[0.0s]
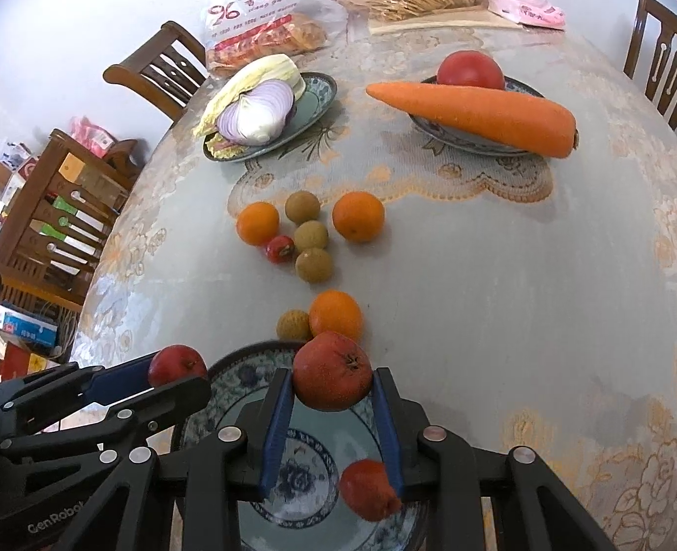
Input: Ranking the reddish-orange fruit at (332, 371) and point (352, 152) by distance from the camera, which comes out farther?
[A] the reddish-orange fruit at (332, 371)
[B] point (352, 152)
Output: [B] point (352, 152)
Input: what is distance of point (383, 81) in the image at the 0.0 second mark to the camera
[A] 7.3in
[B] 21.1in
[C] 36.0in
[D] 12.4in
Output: [D] 12.4in
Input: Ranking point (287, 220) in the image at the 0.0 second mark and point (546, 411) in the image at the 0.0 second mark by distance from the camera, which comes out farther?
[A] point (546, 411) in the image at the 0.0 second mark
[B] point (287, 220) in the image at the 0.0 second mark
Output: [B] point (287, 220) in the image at the 0.0 second mark
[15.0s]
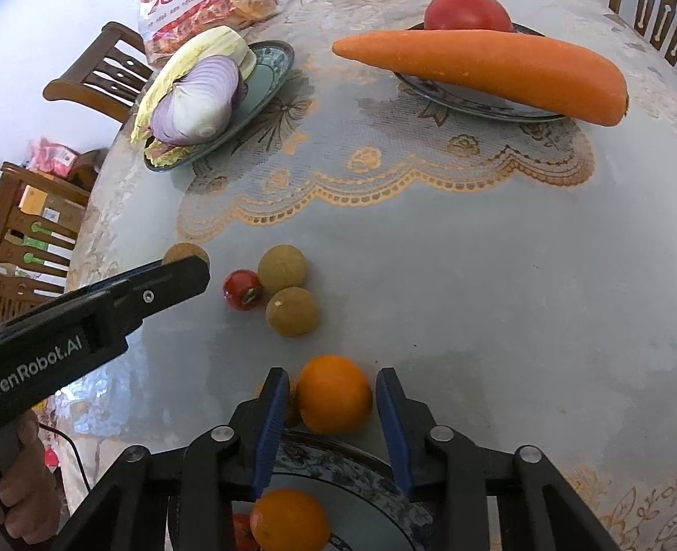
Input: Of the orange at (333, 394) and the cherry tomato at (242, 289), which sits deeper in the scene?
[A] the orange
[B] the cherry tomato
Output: [B] the cherry tomato
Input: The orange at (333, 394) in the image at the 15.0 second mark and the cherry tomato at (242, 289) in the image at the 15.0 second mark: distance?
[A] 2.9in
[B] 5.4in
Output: [A] 2.9in
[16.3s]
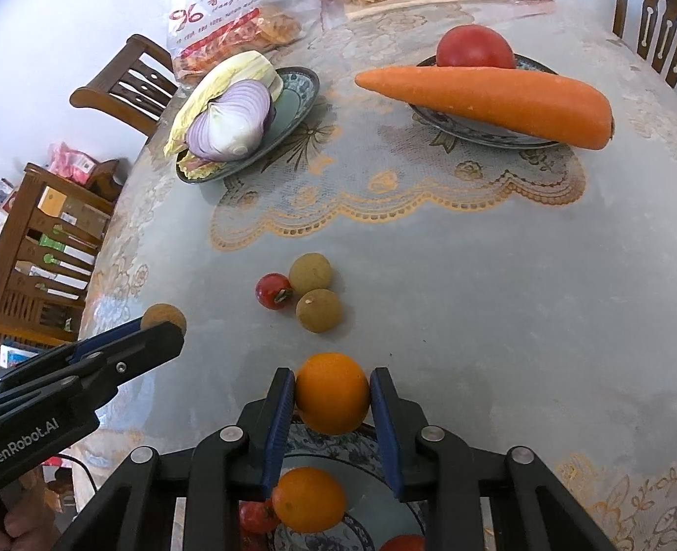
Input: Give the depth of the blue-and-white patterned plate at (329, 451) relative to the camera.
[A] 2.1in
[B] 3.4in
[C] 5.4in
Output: [C] 5.4in
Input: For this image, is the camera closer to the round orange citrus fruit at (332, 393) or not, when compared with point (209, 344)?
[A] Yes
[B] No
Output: [A] Yes
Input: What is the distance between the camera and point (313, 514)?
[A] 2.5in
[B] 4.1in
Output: [B] 4.1in
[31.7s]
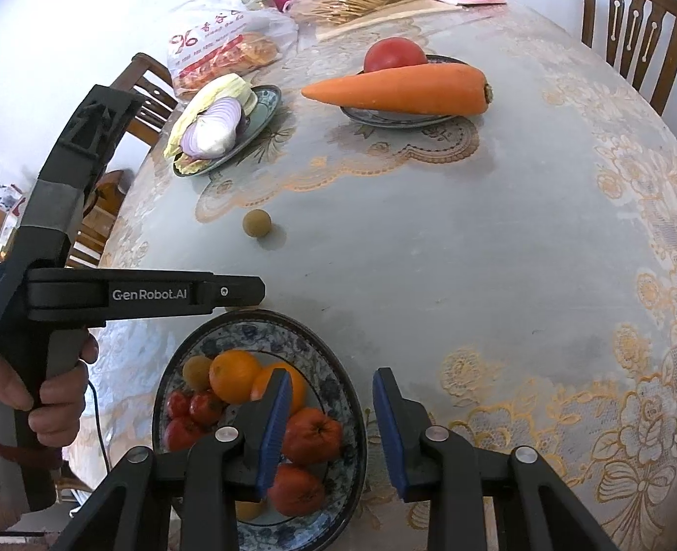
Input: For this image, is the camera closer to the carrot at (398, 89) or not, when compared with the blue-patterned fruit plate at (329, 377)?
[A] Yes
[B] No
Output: [B] No
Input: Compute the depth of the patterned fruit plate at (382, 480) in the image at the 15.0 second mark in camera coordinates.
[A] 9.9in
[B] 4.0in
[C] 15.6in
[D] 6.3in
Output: [B] 4.0in
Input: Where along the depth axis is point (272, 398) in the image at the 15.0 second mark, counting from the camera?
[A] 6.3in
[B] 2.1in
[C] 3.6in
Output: [C] 3.6in
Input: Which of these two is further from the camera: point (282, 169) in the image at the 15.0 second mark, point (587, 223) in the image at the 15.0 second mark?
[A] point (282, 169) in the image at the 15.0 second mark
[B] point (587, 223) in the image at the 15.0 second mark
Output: [A] point (282, 169) in the image at the 15.0 second mark
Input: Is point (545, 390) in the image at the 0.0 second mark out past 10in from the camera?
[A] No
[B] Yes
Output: [A] No
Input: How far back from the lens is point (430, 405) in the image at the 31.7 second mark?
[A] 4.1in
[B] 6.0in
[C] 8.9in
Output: [B] 6.0in
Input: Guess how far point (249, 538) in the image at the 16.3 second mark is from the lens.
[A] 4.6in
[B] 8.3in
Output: [A] 4.6in
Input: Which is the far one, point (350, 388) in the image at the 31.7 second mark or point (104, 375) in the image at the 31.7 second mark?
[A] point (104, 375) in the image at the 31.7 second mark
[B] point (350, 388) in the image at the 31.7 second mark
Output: [A] point (104, 375) in the image at the 31.7 second mark
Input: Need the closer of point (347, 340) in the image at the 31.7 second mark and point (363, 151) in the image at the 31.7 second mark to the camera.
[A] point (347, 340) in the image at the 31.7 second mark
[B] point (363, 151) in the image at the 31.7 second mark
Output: [A] point (347, 340) in the image at the 31.7 second mark
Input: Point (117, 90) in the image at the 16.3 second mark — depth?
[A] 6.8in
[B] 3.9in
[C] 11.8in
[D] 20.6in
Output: [D] 20.6in
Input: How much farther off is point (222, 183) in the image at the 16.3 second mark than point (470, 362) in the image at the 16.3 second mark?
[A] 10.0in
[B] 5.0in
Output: [B] 5.0in
